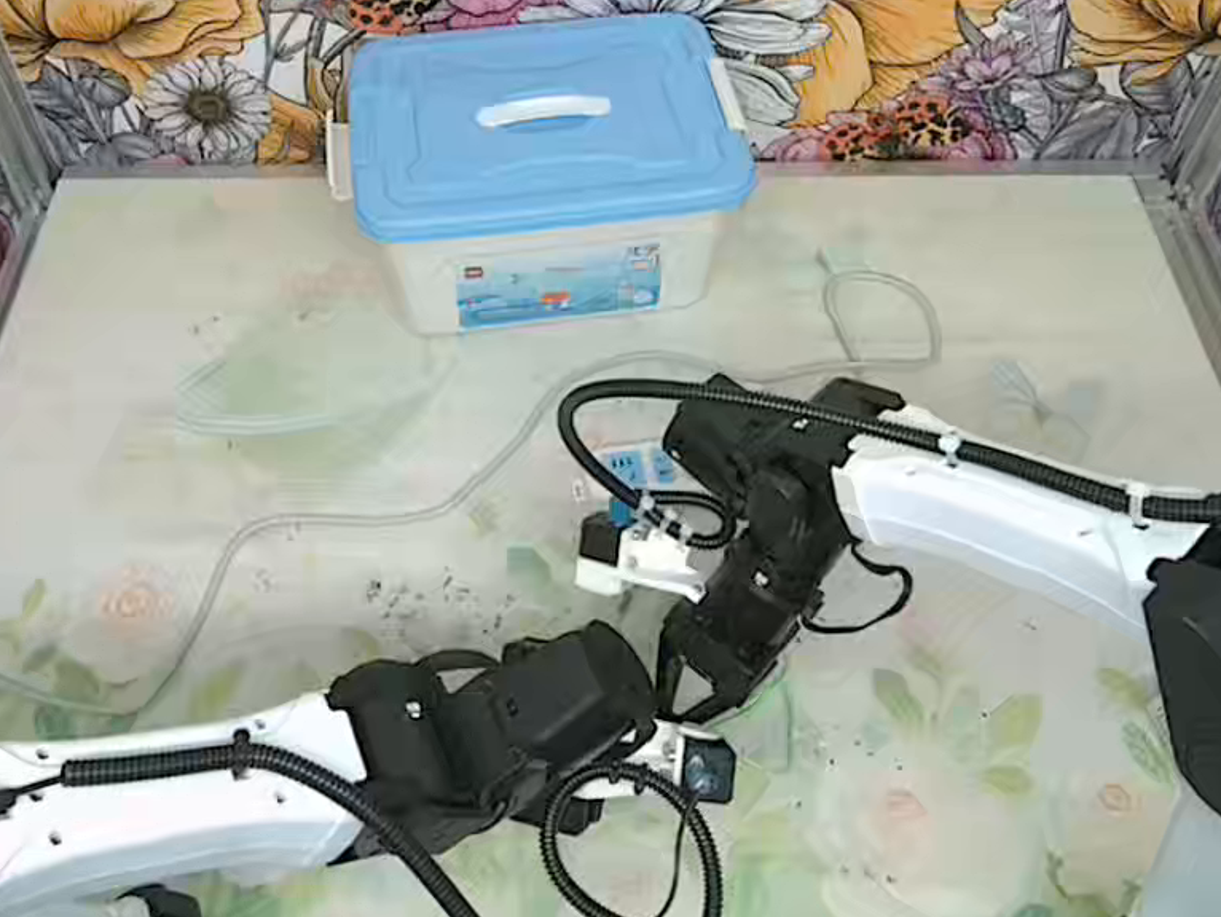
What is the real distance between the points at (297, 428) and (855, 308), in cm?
51.9
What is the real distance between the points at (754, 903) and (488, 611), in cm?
27.9
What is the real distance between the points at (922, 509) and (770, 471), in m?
0.092
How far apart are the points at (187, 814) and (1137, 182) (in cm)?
111.2
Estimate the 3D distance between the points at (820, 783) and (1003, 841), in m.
0.127
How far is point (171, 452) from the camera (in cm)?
103.1
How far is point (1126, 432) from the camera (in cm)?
103.9
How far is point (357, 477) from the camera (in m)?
1.015
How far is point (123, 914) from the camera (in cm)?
63.5
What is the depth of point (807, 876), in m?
0.820
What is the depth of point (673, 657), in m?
0.775
